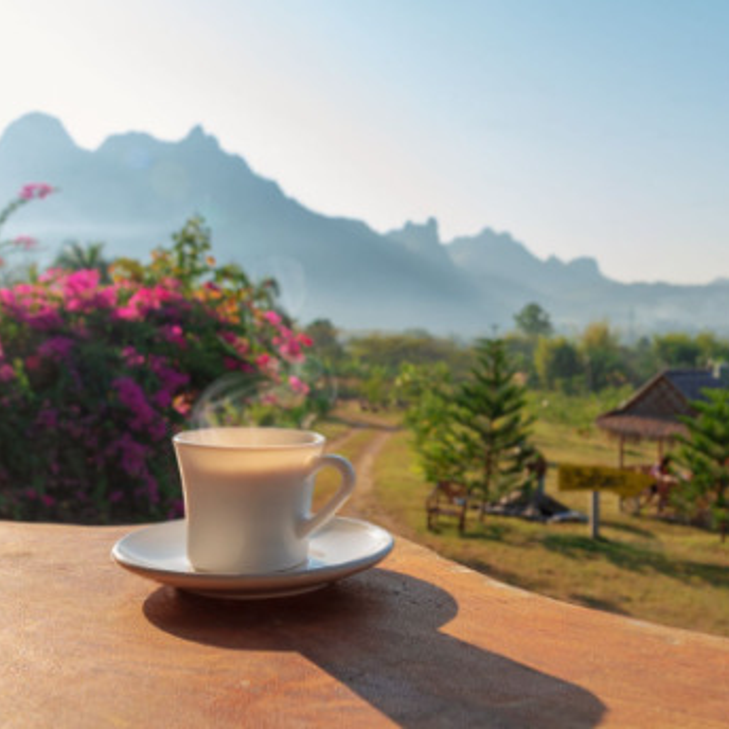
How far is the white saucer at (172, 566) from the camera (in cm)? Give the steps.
Endpoints: (111, 554), (393, 549)
Physical size ≈ 33.4 cm
Size in pixels = √((393 - 111)² + (554 - 549)²) = 282 px
Focal length ≈ 720 px
Distance = focal length × physical size / size in pixels = 720 × 33.4 / 282 = 85.3 cm
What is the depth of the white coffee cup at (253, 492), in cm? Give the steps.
Endpoints: (180, 481), (355, 481)
Physical size ≈ 20.0 cm
Size in pixels = 355 - 180 = 175 px
Distance = focal length × physical size / size in pixels = 720 × 20.0 / 175 = 82.3 cm
